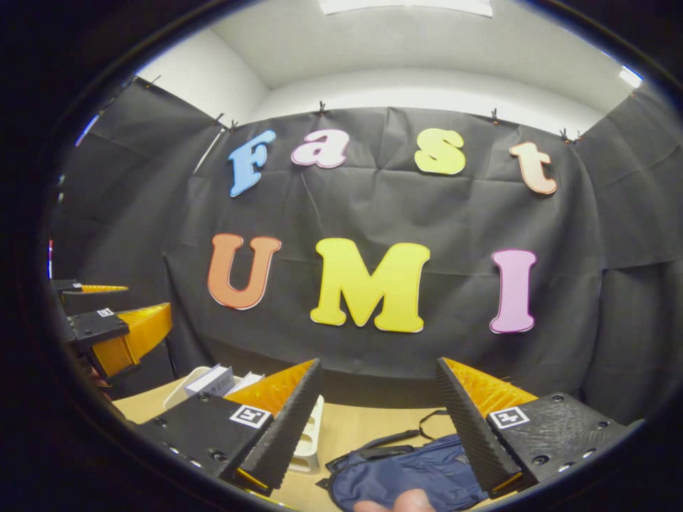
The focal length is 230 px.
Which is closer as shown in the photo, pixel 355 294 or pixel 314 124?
pixel 355 294

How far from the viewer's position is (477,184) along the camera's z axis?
697mm

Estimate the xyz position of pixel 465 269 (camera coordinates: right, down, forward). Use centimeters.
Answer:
(37.6, 3.9, 64.2)

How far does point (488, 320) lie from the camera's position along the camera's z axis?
0.59 m

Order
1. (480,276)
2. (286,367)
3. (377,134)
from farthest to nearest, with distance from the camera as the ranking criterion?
(377,134), (286,367), (480,276)

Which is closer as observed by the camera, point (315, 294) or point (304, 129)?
point (315, 294)

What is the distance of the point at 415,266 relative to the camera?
676 millimetres

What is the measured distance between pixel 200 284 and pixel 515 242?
3.867 ft

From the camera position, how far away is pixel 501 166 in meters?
0.68

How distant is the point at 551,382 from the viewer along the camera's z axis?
0.46 meters

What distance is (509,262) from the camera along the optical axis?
0.60 meters

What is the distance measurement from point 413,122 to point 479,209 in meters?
0.50

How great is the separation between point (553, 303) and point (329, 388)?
846 millimetres

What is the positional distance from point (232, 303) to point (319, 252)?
0.39 metres

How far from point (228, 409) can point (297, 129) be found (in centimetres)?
111.6

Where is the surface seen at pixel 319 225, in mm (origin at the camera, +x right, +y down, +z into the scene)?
(-73, -119, 776)

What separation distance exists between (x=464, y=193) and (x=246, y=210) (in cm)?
80.3

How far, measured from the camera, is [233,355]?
2.414ft

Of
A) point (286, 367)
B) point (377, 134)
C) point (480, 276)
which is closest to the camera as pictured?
point (480, 276)

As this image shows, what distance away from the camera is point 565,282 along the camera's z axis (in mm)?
538

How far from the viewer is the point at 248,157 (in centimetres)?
91.9

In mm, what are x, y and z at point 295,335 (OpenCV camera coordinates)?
(-157, 287, 716)
